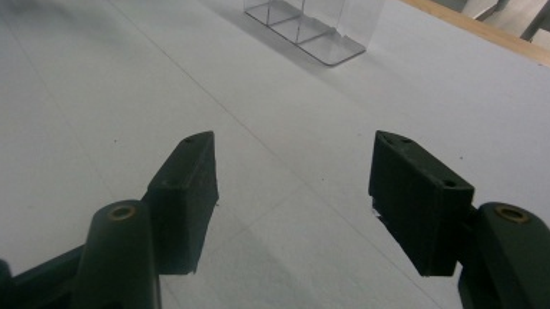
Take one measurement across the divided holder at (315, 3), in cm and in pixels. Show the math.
Real size ≈ 12.9 cm
Edges: (249, 15), (378, 15)
Size in the image = 378 − 249 = 129 px
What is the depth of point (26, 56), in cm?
24.8
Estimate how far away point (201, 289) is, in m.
0.143
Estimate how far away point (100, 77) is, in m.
0.239
